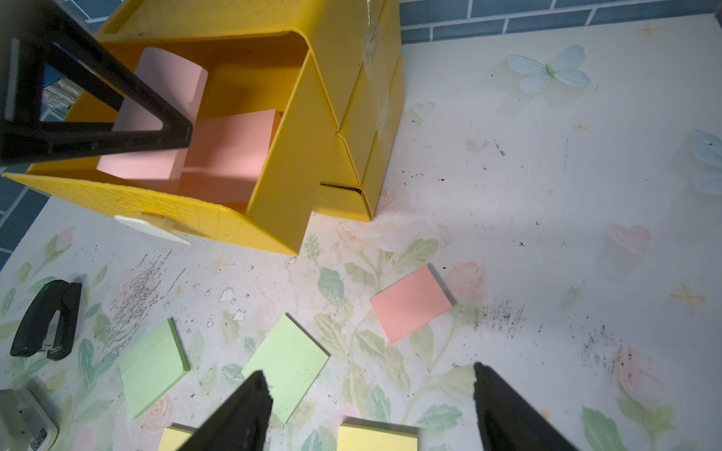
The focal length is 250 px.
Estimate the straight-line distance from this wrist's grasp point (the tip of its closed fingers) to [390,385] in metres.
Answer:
0.198

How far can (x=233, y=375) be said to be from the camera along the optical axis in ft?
0.991

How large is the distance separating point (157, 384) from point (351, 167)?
34.3cm

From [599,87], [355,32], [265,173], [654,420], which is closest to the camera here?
[265,173]

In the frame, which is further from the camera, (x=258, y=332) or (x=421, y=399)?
(x=258, y=332)

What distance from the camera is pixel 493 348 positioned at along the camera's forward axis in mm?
260

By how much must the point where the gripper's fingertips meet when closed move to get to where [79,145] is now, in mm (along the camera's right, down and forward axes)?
(-142, -91, 27)

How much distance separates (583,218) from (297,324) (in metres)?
0.355

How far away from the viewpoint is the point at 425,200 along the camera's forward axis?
1.113ft

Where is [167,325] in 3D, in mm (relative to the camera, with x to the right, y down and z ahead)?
(-264, 114, 337)

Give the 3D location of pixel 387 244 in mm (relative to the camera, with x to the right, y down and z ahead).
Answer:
(30, 12, 326)

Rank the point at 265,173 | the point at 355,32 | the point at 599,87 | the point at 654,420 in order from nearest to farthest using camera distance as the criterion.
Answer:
the point at 265,173 → the point at 355,32 → the point at 654,420 → the point at 599,87

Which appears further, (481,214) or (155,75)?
(481,214)

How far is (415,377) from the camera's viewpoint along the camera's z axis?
0.264 m

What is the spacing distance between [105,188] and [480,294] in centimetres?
31.7

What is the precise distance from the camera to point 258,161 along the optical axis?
0.628ft

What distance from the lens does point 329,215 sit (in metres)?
0.357

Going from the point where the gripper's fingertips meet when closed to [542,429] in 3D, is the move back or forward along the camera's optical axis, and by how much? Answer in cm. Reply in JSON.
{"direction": "back", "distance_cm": 3.0}

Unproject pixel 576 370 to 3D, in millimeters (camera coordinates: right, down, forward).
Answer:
(201, 121, 241)

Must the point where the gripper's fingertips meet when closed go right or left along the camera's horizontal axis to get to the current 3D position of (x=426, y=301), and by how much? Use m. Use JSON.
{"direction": "right", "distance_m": 0.063}

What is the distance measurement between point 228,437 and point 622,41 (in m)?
0.608

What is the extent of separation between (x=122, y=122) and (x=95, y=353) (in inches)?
14.64

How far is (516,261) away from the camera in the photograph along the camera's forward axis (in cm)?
28.8

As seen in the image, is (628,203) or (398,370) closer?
(398,370)

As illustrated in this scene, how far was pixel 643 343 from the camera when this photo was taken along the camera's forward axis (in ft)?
0.784

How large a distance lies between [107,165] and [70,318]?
38.0 centimetres

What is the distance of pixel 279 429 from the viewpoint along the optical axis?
270 mm
